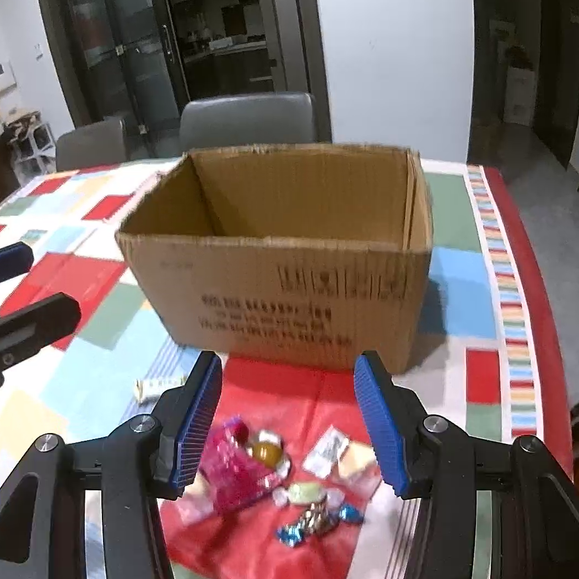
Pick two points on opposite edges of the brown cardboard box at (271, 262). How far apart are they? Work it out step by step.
True size: about 20.1 cm
Edges: (265, 359), (280, 146)
Size in pixels = sqrt((280 - 265)^2 + (359 - 146)^2) = 214 px
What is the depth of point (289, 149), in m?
0.31
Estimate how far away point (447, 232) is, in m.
0.42
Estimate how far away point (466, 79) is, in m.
1.03
